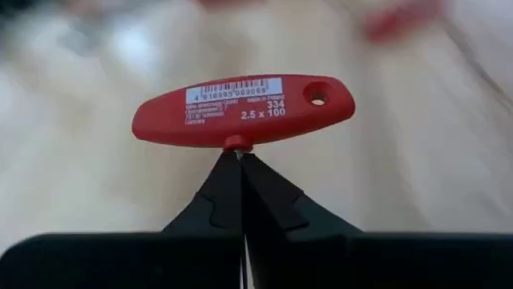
Input: Give me the longest visible dimension of the red-handled T-shaped hex key. In mm, please.
Output: 75
